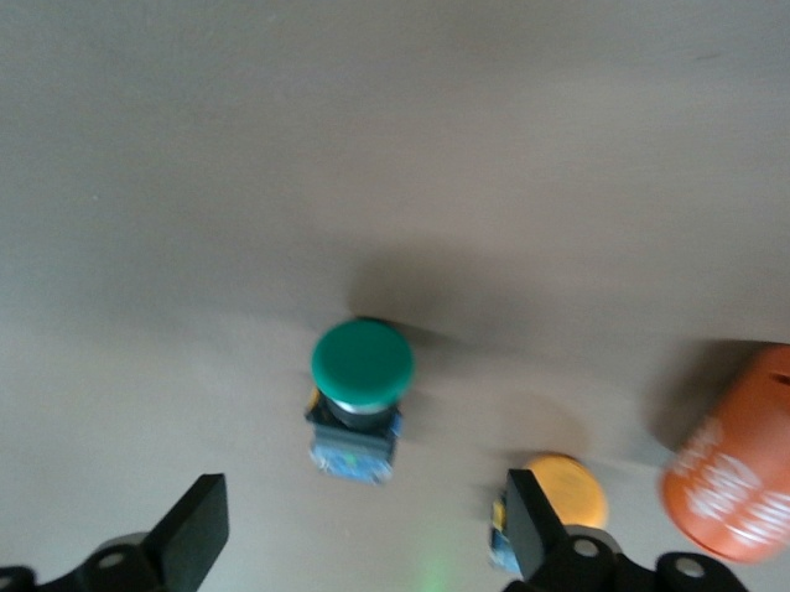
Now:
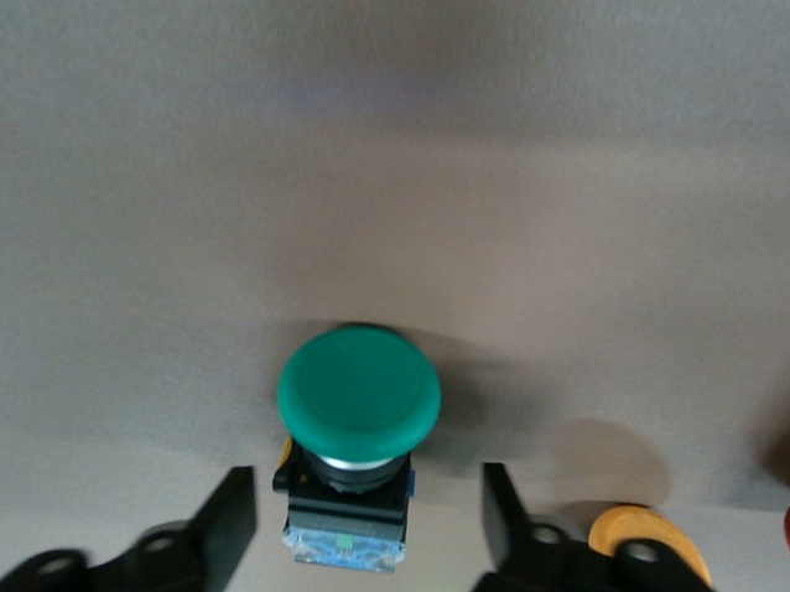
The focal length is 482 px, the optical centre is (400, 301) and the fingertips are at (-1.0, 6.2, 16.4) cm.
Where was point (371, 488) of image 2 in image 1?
[367, 426]
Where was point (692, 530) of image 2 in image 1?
[600, 476]
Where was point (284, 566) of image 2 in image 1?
[311, 476]
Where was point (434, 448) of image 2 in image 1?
[415, 399]
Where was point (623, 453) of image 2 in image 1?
[550, 418]
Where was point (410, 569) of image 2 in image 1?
[397, 485]
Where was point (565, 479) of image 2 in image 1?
[510, 433]
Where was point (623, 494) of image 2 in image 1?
[552, 447]
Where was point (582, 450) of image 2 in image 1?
[520, 413]
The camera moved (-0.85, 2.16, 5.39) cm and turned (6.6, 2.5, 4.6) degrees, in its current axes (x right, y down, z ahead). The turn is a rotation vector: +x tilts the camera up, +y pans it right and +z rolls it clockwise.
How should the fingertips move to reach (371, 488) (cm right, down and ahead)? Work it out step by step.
Match in image 1: (367, 426)
Lens distortion: small
With the camera's turn undone = (367, 426) rotated by (-6.6, -2.5, -4.6) degrees = (357, 491)
Parallax in x = 357 − 371 = -14 px
Pixels from centre = 357 − 400 = -43 px
Depth = (focal length × move right − pixels from centre × move ahead) ÷ parallax = (482 × (-0.85) − (-43) × 5.39) ÷ (-14) = (-409.7 − (-231.77)) ÷ (-14) = -177.93 ÷ (-14) = 12.7 cm
Right of the camera = (x − centre x) × depth ÷ focal length = (371 − 400) × 12.7 ÷ 482 = -0.8 cm
Down from the camera = (y − centre y) × depth ÷ focal length = (488 − 301) × 12.7 ÷ 482 = 4.9 cm
From the fingertips = (right, down, depth) − fingertips = (-0.8, 4.9, 12.7) − (-1.0, 6.2, 16.4) = (0.2, -1.3, -3.7) cm
Between the fingers? maybe
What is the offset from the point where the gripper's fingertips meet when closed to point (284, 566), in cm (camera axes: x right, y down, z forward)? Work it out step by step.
Match in image 1: (311, 476)
Lens distortion: small, but the shift is too small to rely on once the turn is undone
Depth by eye ≈ 21.2 cm
Right of the camera ≈ -5.2 cm
Down from the camera ≈ 11.8 cm
From the fingertips = (right, down, depth) − fingertips = (-5.2, 11.8, 21.2) − (-1.0, 6.2, 16.4) = (-4.2, 5.6, 4.8) cm
Between the fingers? no
